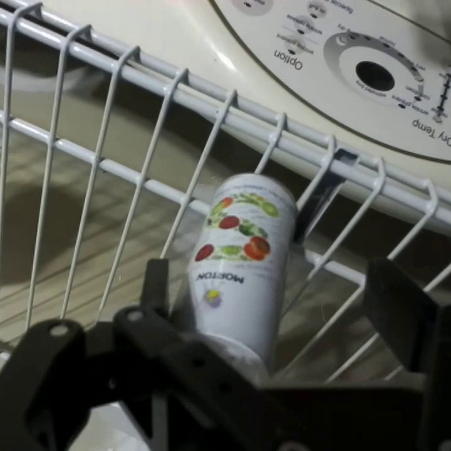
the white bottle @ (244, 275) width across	4 centimeters.
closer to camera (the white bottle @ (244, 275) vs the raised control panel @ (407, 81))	The white bottle.
